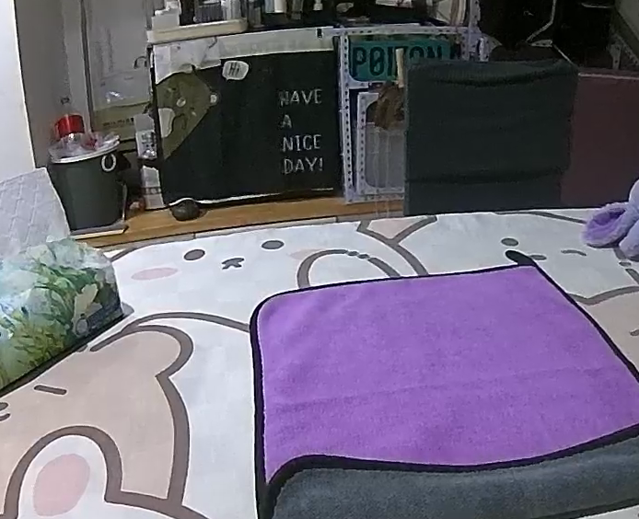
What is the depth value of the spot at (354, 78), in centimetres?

221.0 centimetres

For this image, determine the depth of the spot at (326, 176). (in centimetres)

239.3 centimetres

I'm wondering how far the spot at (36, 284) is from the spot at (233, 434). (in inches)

9.2 inches

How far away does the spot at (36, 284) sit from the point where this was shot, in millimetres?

564 millimetres

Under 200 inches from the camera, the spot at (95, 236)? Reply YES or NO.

YES

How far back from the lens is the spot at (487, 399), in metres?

0.477 metres

